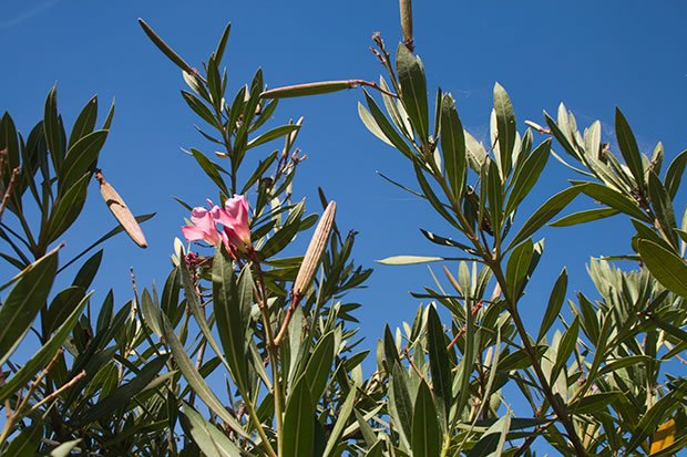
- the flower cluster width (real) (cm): 7.0
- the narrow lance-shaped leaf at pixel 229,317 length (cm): 12.8
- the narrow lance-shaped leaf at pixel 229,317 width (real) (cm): 2.3
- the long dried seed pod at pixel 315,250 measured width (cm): 1.4
